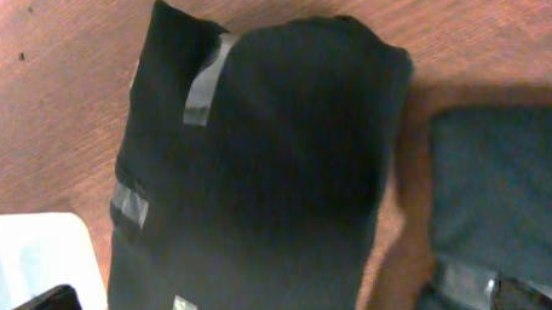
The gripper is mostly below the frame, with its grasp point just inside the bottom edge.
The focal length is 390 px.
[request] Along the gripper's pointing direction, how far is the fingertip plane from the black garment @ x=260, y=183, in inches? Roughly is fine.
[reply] 3 inches.
